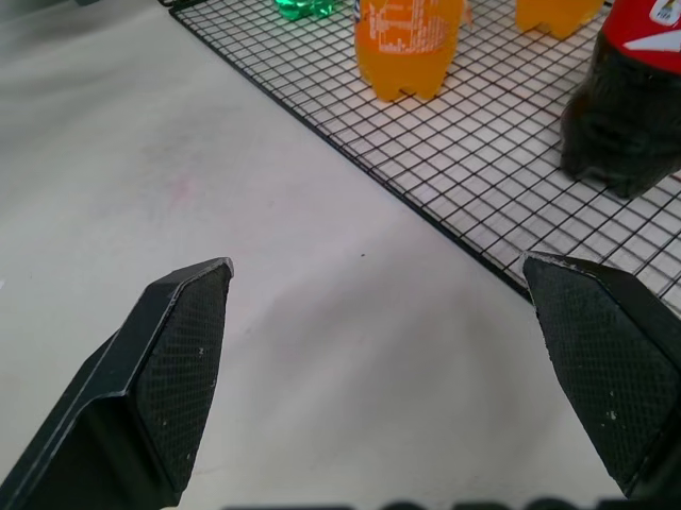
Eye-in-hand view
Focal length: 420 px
**Question:** distance camera the surface at (501, 203)
Round it.
**Answer:** 21 cm

**Question:** What's the as-the-crow-flies distance from the surface at (472, 170) to the surface at (625, 381)? Round it.
**Answer:** 17 cm

**Question:** how far the surface at (667, 160) from the surface at (464, 164)
Round it.
**Answer:** 9 cm

**Question:** Would you say the surface at (472, 170) is behind the surface at (175, 393), depth-wise, from the camera's view? (yes/no)
**Answer:** yes

**Question:** Estimate how far from the lens the surface at (667, 160) is. Round it.
**Answer:** 18 cm

